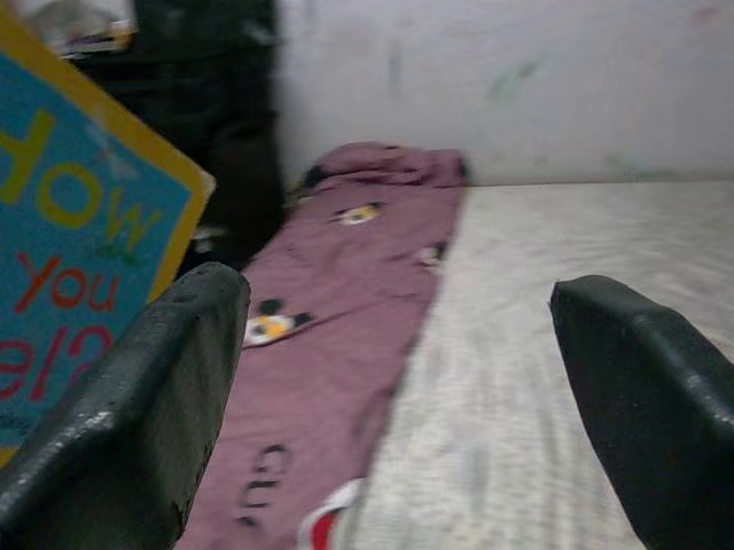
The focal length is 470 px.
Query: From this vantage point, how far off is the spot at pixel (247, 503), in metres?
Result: about 0.514 metres
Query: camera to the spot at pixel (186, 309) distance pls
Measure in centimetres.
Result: about 7.2 centimetres
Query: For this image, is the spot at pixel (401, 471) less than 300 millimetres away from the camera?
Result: no
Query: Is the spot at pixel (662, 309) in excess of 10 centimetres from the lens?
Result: no
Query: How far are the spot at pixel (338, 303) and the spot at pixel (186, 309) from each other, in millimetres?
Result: about 801 millimetres
